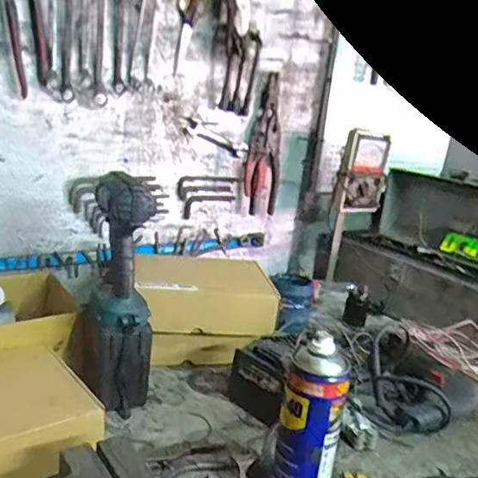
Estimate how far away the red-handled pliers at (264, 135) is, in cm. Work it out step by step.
Opposite edges: (268, 74), (257, 210)
Actual size across the line of sight ≈ 29.4 cm
Size in the image = √((268 - 257)² + (210 - 74)²) = 136 px
Focal length ≈ 540 px
Depth = focal length · actual size / size in the image = 540 · 29.4 / 136 = 116.7 cm
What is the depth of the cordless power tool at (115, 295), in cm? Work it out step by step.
Opposite edges: (123, 171), (112, 411)
Actual size across the line of sight ≈ 33.9 cm
Size in the image = √((123 - 112)² + (411 - 171)²) = 240 px
Depth = focal length · actual size / size in the image = 540 · 33.9 / 240 = 76.3 cm
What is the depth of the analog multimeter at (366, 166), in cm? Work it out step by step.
Opposite edges: (369, 132), (354, 212)
Actual size across the line of sight ≈ 18.3 cm
Size in the image = √((369 - 354)² + (212 - 132)²) = 81 px
Depth = focal length · actual size / size in the image = 540 · 18.3 / 81 = 122.0 cm
